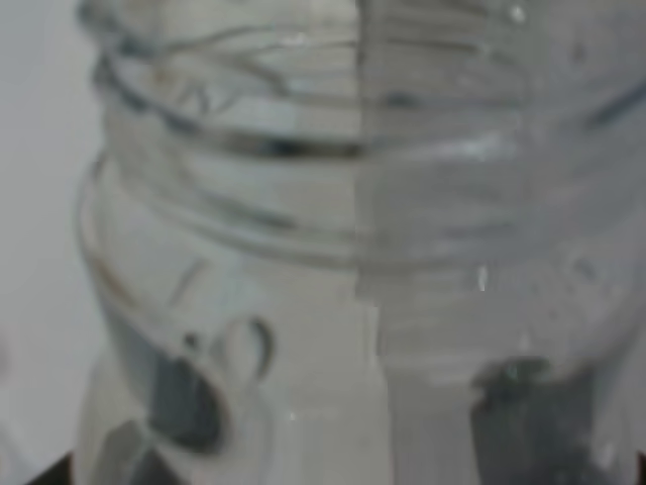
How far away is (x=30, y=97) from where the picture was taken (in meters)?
0.26

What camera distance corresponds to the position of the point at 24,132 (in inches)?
9.97

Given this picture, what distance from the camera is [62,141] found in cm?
26.0

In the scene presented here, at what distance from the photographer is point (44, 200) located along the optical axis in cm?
25.3

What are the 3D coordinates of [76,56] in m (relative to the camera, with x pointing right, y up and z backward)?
(-0.107, 0.081, -0.267)

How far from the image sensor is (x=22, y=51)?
0.25 meters

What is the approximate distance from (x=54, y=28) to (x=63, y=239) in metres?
0.09

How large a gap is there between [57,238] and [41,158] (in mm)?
34

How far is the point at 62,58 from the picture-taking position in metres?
0.27

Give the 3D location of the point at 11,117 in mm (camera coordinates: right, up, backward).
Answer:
(-127, 51, -252)

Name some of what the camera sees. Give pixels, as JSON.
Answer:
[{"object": "clear plastic bottle", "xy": [333, 254]}]

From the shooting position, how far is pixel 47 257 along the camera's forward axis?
0.25 metres

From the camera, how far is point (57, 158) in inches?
10.17
